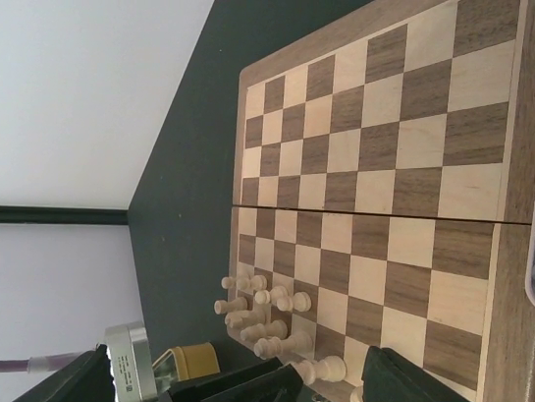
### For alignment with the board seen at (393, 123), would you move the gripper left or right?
Hmm, right.

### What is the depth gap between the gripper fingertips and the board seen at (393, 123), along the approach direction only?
Approximately 7.0 in.

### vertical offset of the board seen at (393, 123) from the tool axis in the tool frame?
Shift 1.2 in up.

